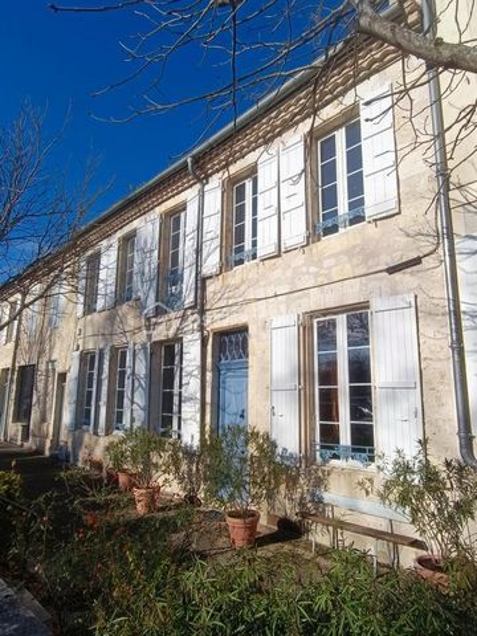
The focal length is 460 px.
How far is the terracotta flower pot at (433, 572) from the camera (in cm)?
393.9
